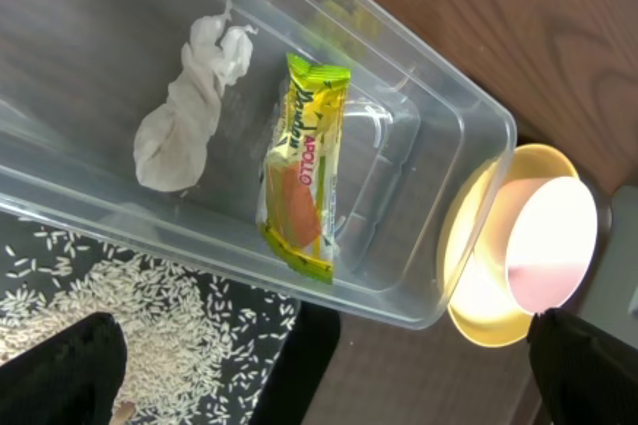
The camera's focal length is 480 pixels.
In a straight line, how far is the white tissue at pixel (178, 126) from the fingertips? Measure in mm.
I'd put it at 178 mm.
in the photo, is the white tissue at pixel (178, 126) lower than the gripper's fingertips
No.
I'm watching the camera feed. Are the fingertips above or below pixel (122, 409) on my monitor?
In the frame, the fingertips are above pixel (122, 409).
